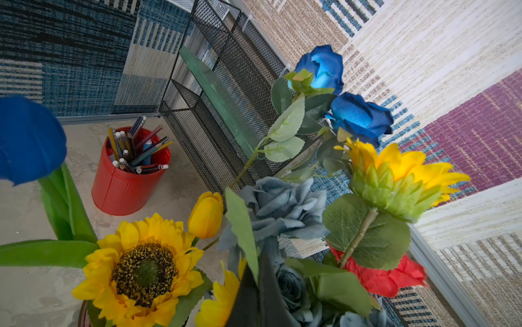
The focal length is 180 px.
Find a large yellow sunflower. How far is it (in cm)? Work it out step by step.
Pixel: (138, 270)
Edge pixels: (103, 238), (178, 300)
Apparent size = √((178 - 103)² + (300 - 238)²) = 97 px
True size ≈ 7.8 cm
Depth = focal length · true size / apparent size = 180 · 7.8 / 97 = 14.5 cm
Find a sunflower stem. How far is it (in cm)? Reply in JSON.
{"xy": [372, 214], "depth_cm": 15.6}
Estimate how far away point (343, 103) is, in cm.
20.1
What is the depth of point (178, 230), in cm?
18.9
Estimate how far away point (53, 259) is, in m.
0.125
